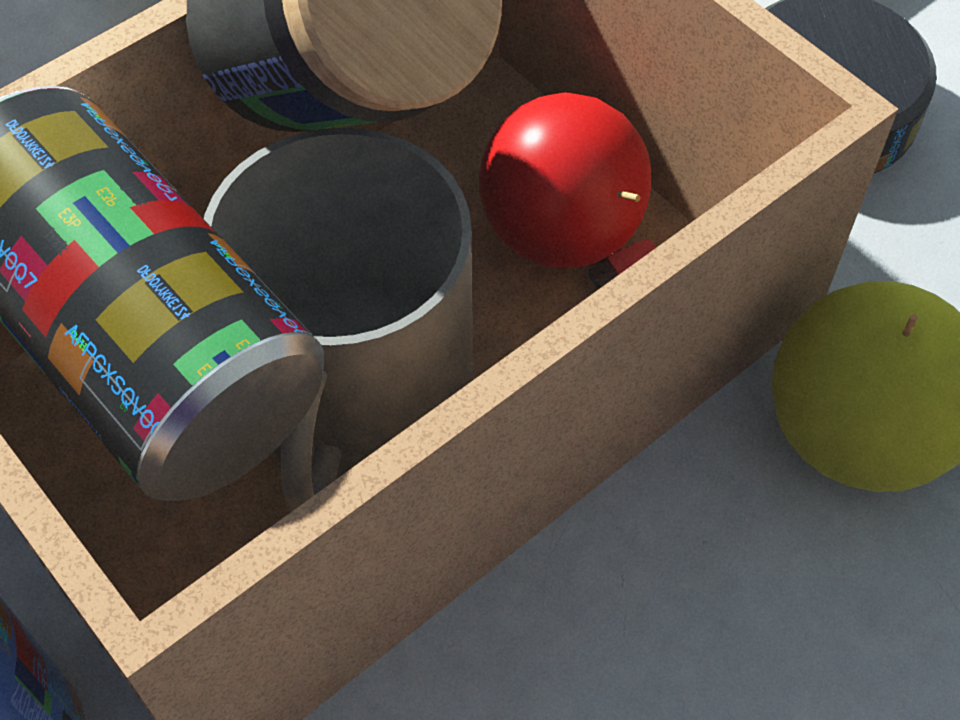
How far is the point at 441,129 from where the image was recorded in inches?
23.51

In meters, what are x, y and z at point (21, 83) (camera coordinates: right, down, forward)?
(-0.154, -0.093, 0.455)

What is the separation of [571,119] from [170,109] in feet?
0.49

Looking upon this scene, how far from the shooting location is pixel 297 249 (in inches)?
20.32

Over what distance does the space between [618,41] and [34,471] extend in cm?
28.1

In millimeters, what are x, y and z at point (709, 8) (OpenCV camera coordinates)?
(81, -125, 479)

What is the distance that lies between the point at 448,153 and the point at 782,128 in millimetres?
161

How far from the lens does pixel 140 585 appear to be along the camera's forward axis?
1.592 ft

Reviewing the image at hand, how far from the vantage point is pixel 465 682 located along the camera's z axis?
18.48 inches

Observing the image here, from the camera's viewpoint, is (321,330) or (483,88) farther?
(483,88)

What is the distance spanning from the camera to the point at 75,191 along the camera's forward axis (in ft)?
1.27

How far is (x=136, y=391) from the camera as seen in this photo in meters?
0.37

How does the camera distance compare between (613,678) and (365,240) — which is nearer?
(613,678)

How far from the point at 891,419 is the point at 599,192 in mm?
136

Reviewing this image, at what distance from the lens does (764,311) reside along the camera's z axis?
0.50 metres

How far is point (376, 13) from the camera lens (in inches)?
15.75
